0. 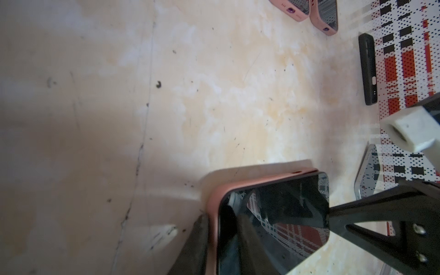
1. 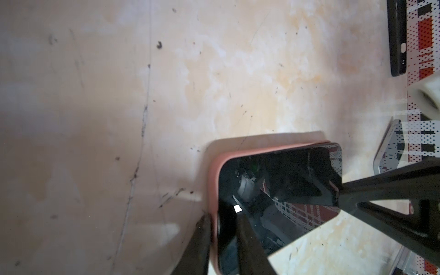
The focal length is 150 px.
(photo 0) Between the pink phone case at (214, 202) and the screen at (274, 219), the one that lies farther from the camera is the screen.
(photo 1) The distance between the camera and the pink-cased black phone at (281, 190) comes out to 116 mm.
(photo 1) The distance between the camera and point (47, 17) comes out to 61 mm.
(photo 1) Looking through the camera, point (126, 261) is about 76 mm away.
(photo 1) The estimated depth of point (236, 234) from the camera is 93 mm.
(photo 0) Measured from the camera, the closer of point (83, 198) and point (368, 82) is point (83, 198).
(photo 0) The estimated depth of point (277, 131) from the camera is 149 mm.
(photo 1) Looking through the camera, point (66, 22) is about 64 mm away.
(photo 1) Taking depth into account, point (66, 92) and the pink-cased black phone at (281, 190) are 132 mm apart.
